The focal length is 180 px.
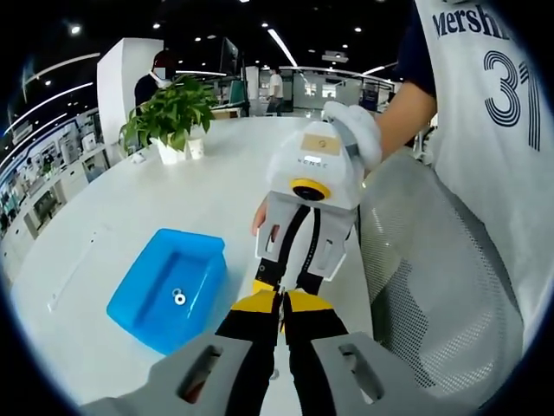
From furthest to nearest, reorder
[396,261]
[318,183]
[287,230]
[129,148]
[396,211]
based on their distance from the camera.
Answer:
[129,148]
[396,211]
[396,261]
[287,230]
[318,183]

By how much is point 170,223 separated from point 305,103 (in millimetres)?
6055

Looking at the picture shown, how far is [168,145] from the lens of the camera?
0.526 metres

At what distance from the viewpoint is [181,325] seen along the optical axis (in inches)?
6.79

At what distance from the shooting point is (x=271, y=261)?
163 millimetres

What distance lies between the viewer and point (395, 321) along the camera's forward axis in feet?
0.573

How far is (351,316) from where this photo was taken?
0.193 m

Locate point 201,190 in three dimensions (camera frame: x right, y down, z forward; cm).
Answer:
(-20.8, -5.1, 44.8)

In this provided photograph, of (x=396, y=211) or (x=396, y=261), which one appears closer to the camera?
(x=396, y=261)

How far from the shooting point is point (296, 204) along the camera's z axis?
0.171 meters

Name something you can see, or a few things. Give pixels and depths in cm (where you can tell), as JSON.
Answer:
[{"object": "potted plant", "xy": [169, 113], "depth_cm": 43.6}, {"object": "blue container", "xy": [143, 290], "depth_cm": 19.0}, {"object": "mesh chair", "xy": [415, 287]}]

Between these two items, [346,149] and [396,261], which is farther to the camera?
[396,261]

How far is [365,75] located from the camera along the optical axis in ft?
14.008

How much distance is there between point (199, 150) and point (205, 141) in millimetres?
292

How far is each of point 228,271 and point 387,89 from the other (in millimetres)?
6626

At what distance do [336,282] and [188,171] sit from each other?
1.810 feet

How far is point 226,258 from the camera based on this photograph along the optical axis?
0.899 ft

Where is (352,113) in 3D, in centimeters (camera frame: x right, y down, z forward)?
(5.1, -6.9, 11.0)
